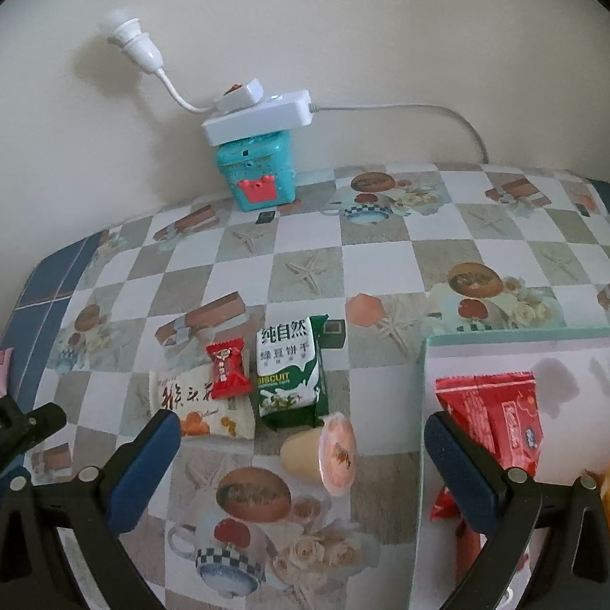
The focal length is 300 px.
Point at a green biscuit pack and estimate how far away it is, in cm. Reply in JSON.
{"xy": [288, 376], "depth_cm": 18.6}
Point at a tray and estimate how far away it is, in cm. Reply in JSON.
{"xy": [534, 334], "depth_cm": 15.9}
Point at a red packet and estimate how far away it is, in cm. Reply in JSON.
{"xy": [494, 414], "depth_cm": 12.9}
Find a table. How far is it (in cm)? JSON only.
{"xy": [391, 256], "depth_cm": 25.2}
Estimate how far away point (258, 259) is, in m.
0.284
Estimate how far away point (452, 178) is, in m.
0.295
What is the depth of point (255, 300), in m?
0.256
